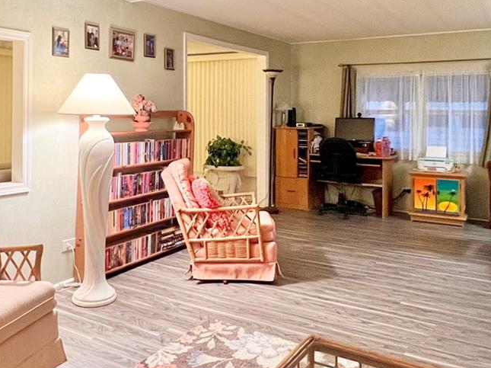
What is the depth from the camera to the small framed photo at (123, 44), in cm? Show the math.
Opposite edges: (123, 28), (123, 60)
Physical span across the line of sight ≈ 28.2 cm
Span in the image = 60 - 28 = 32 px
Focal length ≈ 500 px
Distance from the camera = focal length · physical span / span in the image = 500 · 28.2 / 32 = 440.6 cm
